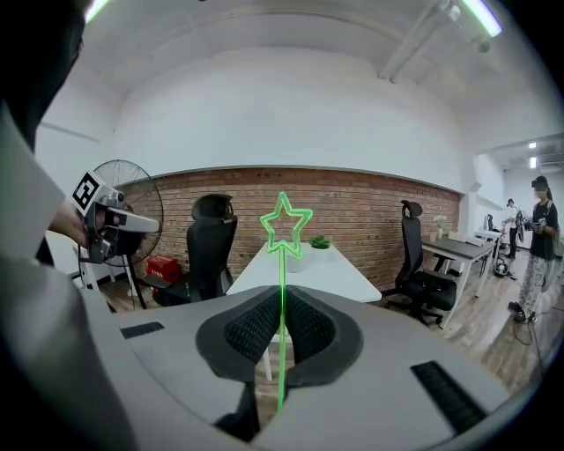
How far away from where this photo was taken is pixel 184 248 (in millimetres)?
1301

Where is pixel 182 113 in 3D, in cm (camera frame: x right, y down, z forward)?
(-105.6, -113.3, 95.4)

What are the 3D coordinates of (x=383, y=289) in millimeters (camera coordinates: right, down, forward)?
(1262, 861, 1347)

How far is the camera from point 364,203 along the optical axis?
1232mm

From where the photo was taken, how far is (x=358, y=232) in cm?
126.1

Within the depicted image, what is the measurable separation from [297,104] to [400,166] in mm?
1196

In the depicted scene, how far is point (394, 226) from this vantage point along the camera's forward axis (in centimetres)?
125.7

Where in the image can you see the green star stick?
(284, 263)

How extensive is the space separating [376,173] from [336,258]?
945 mm

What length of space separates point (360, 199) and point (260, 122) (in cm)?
120.0

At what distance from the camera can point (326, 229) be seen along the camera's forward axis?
1.25 meters

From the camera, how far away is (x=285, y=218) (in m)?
1.24

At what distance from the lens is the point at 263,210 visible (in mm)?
1236

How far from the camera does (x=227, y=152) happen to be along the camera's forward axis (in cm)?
104.2

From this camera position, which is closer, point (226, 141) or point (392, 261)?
point (226, 141)

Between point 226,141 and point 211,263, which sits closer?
point 211,263

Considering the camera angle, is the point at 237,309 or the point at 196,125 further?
the point at 196,125

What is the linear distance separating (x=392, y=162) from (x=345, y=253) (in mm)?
1051
